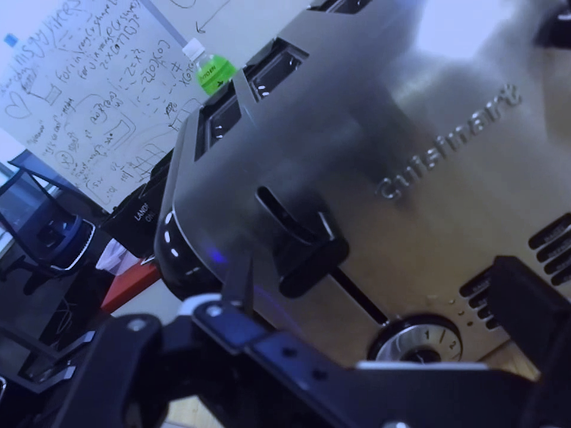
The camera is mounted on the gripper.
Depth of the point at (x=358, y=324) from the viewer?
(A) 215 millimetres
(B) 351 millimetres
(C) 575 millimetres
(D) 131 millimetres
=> A
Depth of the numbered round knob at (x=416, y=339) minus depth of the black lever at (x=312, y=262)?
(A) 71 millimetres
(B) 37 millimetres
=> B
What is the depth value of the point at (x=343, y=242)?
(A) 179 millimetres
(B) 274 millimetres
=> A
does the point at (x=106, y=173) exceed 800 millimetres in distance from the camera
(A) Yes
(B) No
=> A
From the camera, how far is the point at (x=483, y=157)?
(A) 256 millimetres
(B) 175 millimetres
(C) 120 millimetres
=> B
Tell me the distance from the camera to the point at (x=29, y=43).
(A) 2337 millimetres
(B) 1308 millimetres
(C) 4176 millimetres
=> B
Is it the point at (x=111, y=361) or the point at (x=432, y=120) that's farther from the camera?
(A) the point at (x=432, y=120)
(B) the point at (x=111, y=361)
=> A
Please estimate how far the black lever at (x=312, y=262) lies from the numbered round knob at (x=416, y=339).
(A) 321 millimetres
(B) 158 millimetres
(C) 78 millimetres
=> C
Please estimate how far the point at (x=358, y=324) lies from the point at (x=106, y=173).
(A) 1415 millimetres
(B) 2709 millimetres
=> A
